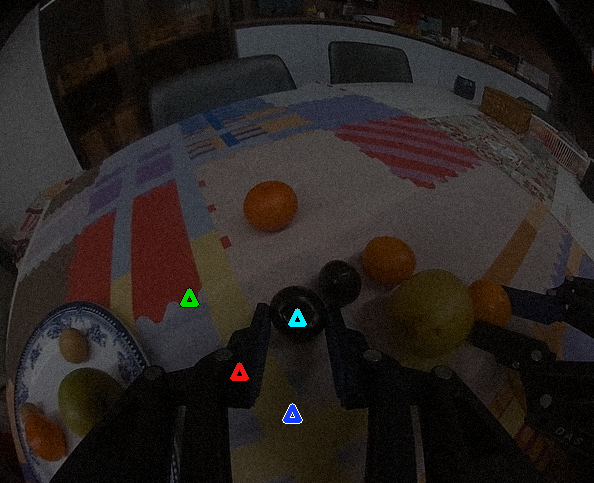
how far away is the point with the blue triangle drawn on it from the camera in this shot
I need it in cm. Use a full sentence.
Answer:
From the lens, the point with the blue triangle drawn on it is about 10.1 centimeters away.
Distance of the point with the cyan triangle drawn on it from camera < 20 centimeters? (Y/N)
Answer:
Y
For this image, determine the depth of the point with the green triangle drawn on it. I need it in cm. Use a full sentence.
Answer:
In this image, the depth of the point with the green triangle drawn on it is roughly 15.0 centimeters.
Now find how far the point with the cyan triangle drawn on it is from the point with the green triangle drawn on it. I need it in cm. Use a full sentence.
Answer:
A string stretched from the point with the green triangle drawn on it to the point with the cyan triangle drawn on it would measure 8.5 centimeters.
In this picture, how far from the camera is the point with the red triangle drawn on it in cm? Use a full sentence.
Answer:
The distance from the camera to the point with the red triangle drawn on it comes out to 7.3 centimeters.
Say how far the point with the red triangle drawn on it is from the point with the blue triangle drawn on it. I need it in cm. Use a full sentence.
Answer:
Measured point to point, the point with the red triangle drawn on it and the point with the blue triangle drawn on it are 5.5 centimeters apart.
